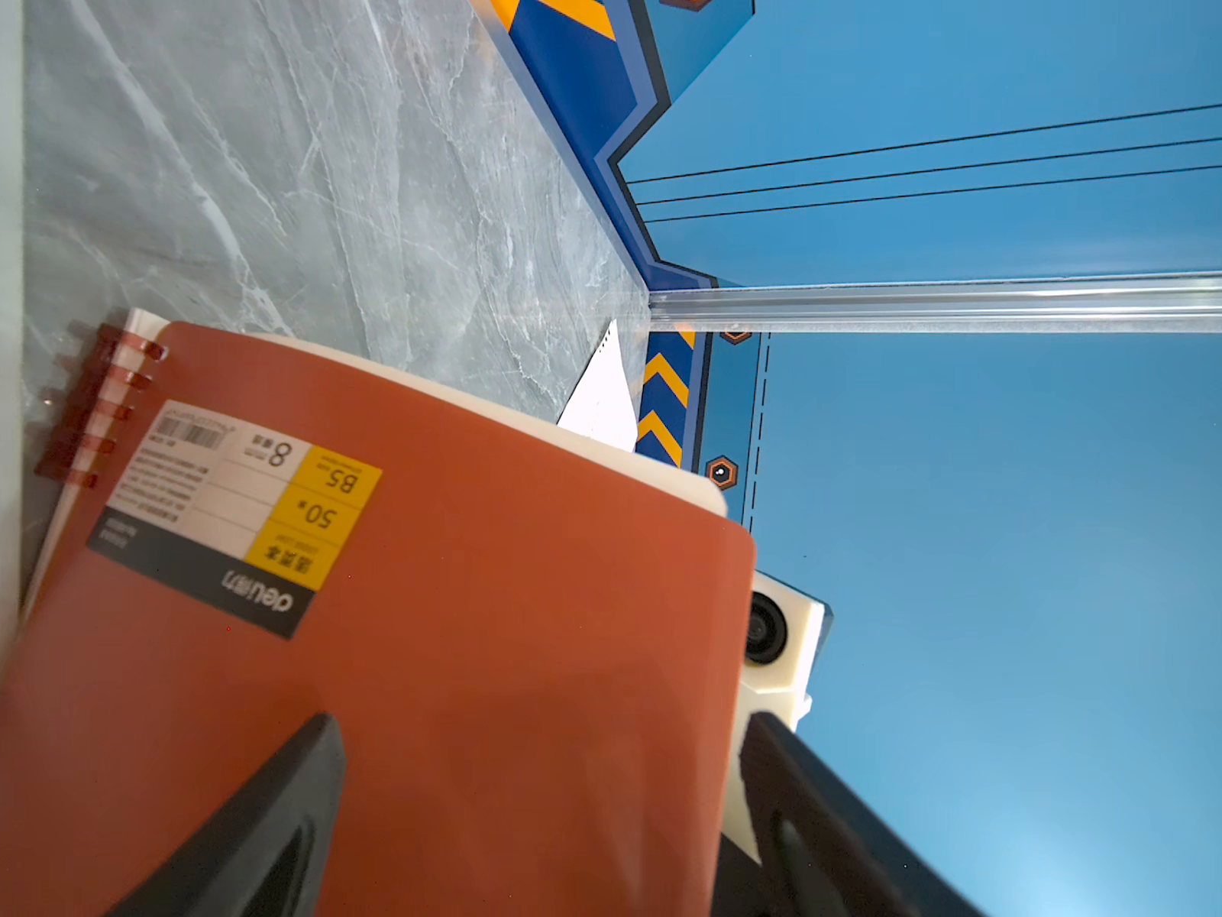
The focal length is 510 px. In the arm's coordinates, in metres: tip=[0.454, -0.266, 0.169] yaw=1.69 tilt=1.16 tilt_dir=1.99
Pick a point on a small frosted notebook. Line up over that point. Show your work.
Small frosted notebook: pixel (345, 542)
Going straight down, the gripper lands at: (541, 739)
Error right in the image ~ 0.006 m, ignoring height (the point only appears left of the landing spot because of the viewpoint)
Error up in the image ~ 0.026 m
Image right, in the arm's axes = (cos(yaw), sin(yaw)) = (cos(1.69), sin(1.69)) = (-0.119, 0.993)
Image up, in the arm's axes = (-sin(yaw), cos(yaw)) = (-0.993, -0.119)
Move = error right * image right + error up * image up = 0.006 * (-0.119, 0.993) + 0.026 * (-0.993, -0.119) = (-0.027, 0.003) m
New position = tip + move = (0.454, -0.266) + (-0.027, 0.003) = (0.427, -0.263) m
Length of the move = sqrt((-0.027)**2 + 0.003**2) = 0.027 m
Lined up already (within 0.02 m)? 0.027 >= 0.02, so no
